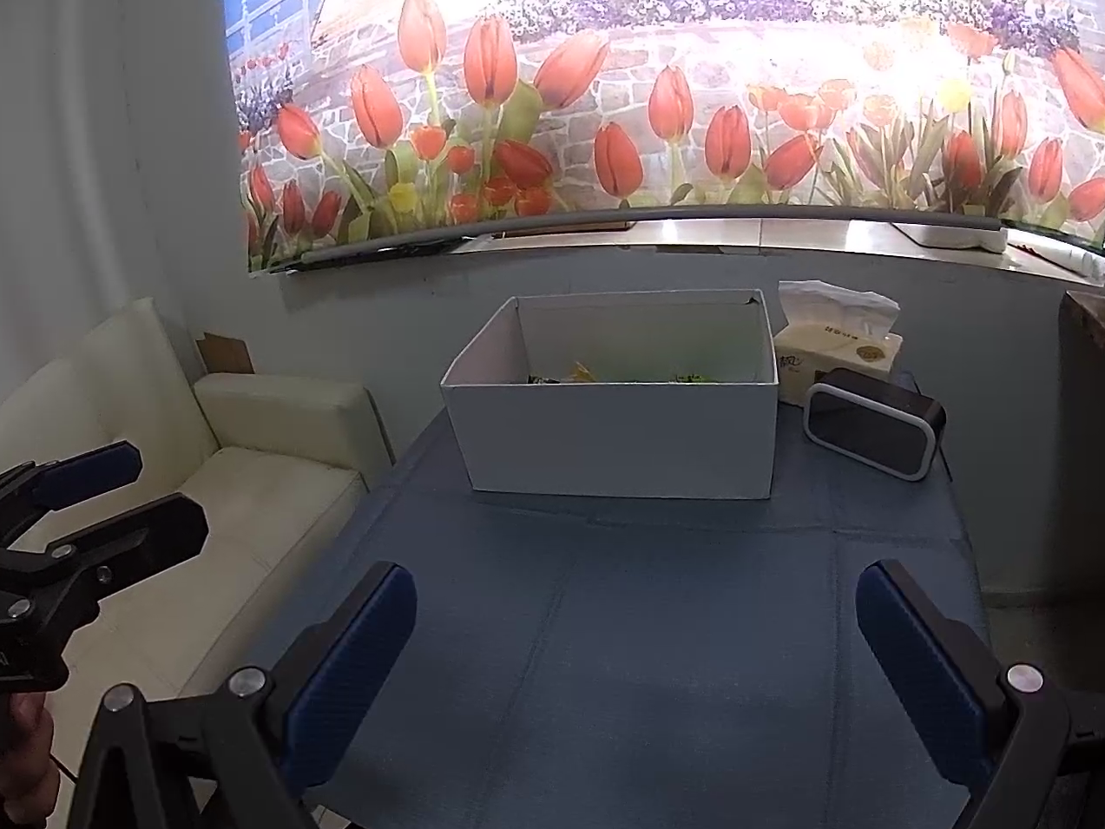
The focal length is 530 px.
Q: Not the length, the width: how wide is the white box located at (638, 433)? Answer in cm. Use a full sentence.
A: The physical width of the white box located at (638, 433) comes out to 28.1 cm.
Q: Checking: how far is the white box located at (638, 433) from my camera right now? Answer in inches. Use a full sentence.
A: The depth of the white box located at (638, 433) is 17.4 in.
